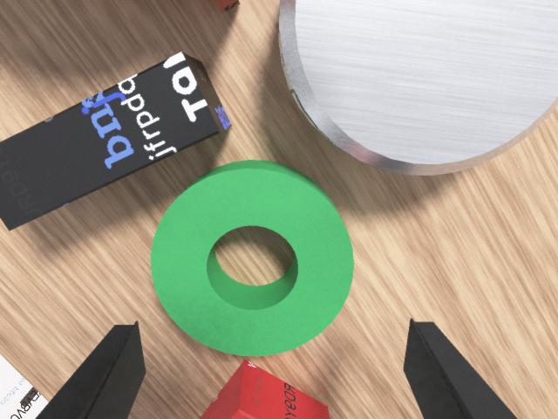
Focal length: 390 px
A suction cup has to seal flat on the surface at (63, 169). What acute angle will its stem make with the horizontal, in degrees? 90 deg
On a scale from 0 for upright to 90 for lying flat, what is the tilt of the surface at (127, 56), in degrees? 90 deg
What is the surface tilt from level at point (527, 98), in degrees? 0 deg
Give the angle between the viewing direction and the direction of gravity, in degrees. 16 deg
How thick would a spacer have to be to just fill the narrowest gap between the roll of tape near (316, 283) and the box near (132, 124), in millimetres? 11 millimetres
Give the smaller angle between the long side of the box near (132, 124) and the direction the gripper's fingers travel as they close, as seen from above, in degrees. 24 deg
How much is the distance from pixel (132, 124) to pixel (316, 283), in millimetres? 79 millimetres
